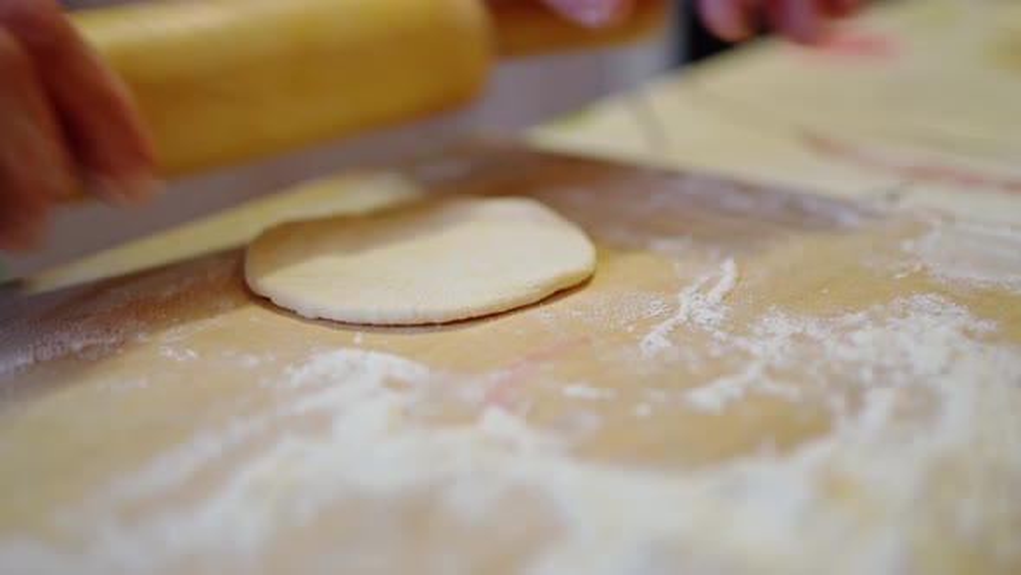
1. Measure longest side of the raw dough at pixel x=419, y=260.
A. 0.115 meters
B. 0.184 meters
A. 0.115 meters
